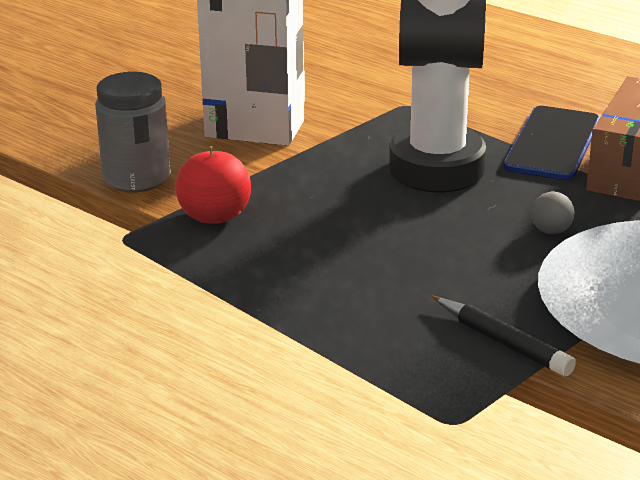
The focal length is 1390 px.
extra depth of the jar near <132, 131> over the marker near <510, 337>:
0.21 m.
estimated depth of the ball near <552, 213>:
1.30 m.
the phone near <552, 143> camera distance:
1.48 m.
